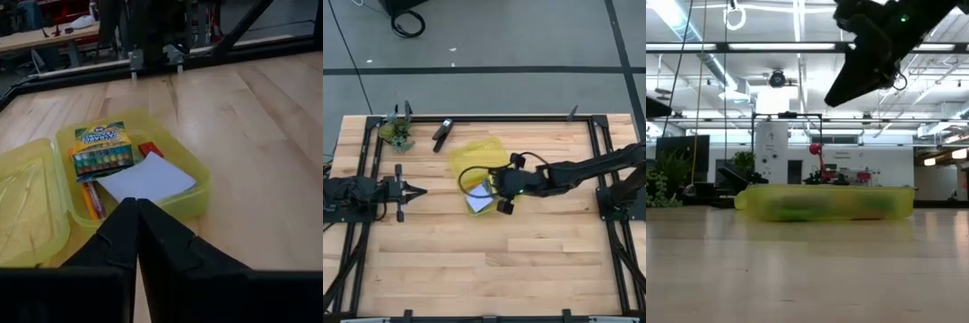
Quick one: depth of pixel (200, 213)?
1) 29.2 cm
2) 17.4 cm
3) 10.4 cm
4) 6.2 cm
1) 29.2 cm
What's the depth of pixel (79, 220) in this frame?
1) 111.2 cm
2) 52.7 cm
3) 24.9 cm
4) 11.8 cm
3) 24.9 cm
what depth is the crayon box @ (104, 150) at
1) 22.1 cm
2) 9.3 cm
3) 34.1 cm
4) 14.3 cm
3) 34.1 cm
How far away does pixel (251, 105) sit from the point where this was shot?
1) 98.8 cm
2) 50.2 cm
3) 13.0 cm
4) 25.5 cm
2) 50.2 cm
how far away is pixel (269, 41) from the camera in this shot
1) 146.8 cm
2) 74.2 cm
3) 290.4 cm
2) 74.2 cm
